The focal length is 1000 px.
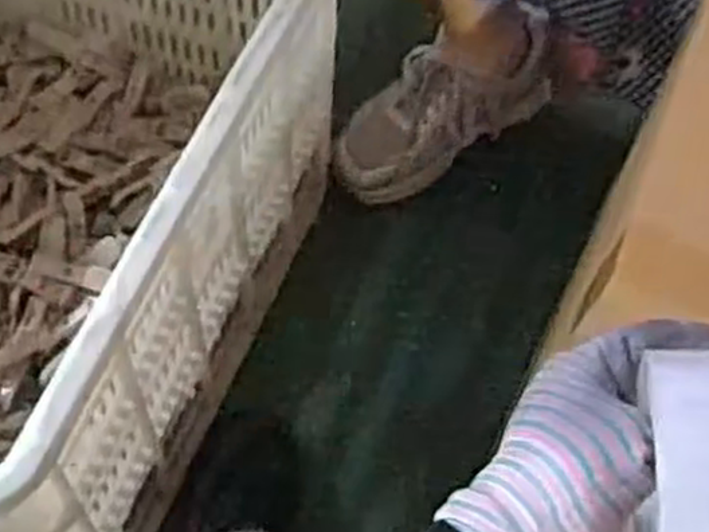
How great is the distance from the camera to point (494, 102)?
102.6 cm

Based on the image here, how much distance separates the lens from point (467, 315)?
3.168ft

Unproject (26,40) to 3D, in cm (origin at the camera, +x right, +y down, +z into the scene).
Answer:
(-31.9, -21.3, 101.2)

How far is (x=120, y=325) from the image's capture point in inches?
23.00

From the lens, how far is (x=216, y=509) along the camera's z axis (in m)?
0.843

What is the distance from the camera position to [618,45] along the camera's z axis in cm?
103.4

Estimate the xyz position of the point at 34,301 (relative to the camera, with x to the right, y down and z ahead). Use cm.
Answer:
(-27.2, 3.3, 85.9)

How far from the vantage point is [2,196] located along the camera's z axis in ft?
3.007

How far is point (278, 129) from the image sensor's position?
32.21 inches

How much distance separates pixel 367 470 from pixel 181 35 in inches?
17.44

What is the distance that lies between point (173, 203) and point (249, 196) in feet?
0.633

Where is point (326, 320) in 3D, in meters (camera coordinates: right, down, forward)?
(-0.027, 0.057, 0.997)

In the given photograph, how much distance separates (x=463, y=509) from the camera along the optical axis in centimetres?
37.7

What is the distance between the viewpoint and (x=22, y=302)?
85.8cm
